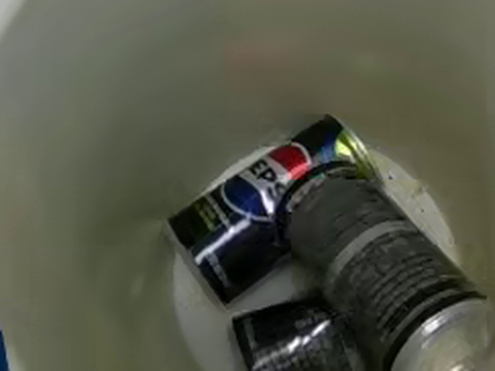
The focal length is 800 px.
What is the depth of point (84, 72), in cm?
28.2
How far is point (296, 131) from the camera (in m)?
0.42
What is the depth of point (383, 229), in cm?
35.3
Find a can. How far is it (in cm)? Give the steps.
Position in the image: (414, 314)
Edges: (345, 316), (427, 237)
Span in pixels = √((427 − 345)² + (316 − 237)²) = 114 px
Physical span ≈ 4.9 cm
Distance = focal length × physical span ÷ span in pixels = 800 × 4.9 ÷ 114 = 34.4 cm
